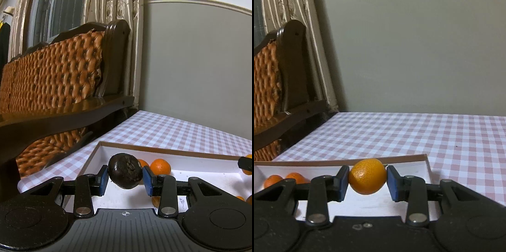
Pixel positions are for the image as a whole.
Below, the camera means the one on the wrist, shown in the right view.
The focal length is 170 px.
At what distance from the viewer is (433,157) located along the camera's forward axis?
0.289 meters

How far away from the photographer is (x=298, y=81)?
1.770 feet

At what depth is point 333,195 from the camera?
3.63 inches

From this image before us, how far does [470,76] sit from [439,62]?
9.4cm

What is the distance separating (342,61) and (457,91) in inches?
15.72

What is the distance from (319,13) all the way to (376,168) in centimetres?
65.4

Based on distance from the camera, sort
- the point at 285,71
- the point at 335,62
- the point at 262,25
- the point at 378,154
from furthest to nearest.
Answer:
the point at 262,25 > the point at 335,62 > the point at 285,71 > the point at 378,154

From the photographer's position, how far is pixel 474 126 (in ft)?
1.178

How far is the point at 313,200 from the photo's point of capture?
6.6 cm

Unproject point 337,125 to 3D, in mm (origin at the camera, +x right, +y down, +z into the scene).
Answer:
(-126, -3, 503)

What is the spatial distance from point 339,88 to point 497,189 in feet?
1.966

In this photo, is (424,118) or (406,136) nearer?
(406,136)

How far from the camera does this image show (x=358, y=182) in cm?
12.3

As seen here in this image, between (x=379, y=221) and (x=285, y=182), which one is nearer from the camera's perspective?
(x=379, y=221)

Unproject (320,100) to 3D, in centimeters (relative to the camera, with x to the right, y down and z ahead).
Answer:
(-20.3, -8.7, 56.7)

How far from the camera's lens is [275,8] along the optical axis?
19.80 inches

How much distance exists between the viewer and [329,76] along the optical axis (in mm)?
591

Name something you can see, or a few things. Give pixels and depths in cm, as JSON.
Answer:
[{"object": "orange", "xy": [367, 176], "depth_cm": 12.3}]
